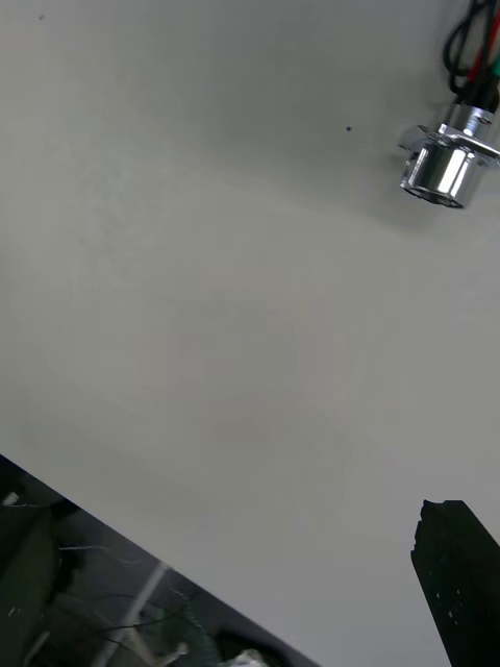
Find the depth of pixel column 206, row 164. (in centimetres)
21.6 centimetres
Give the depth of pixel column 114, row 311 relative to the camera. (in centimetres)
30.0 centimetres
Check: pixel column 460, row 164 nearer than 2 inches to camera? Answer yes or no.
No
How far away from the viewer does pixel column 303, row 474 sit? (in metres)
0.286 metres
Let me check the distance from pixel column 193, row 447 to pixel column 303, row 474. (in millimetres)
95 millimetres
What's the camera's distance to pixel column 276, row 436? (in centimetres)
28.2 centimetres
